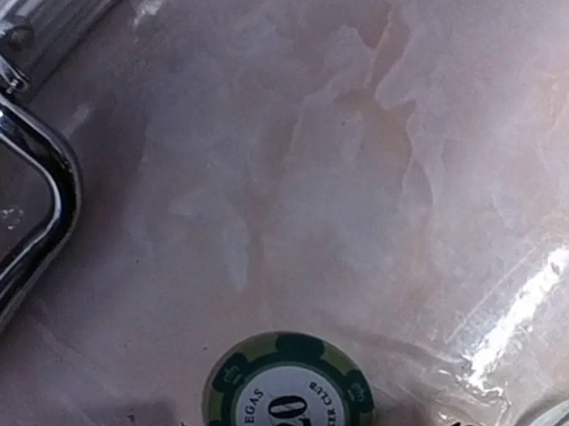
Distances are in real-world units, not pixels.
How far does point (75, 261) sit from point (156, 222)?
0.081 ft

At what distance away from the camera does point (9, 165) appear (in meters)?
0.11

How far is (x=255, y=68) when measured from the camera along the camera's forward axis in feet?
0.37

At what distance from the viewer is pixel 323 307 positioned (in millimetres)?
106

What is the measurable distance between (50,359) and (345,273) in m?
0.08

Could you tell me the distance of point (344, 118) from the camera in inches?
4.32

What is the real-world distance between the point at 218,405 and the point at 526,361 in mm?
78

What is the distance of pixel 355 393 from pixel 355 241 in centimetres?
3.6

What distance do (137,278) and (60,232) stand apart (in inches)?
0.86

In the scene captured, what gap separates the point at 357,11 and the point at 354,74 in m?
0.02

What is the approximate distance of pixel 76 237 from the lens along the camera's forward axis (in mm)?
111

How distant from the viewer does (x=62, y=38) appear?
0.11 metres

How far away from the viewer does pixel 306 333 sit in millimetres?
106

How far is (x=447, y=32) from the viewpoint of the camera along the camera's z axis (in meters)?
0.11

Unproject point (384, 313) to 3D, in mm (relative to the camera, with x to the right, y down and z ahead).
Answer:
(23, 24, 105)

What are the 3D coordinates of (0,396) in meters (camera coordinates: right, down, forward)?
(-0.083, 0.052, 0.109)

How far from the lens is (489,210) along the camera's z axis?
10.6cm

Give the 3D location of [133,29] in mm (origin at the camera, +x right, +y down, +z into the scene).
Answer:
(-41, -50, 115)
